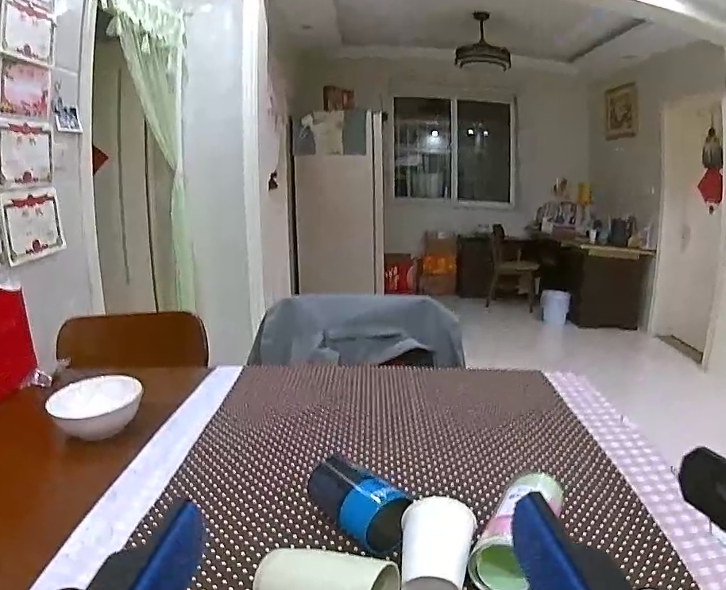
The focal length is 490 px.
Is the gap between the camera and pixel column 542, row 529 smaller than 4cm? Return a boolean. false
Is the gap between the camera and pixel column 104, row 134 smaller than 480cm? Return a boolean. true
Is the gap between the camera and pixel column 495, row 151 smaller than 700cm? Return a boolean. true
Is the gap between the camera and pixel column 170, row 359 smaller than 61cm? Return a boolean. false
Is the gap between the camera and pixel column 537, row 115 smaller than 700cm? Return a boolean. true
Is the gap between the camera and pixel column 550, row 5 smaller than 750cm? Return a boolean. true
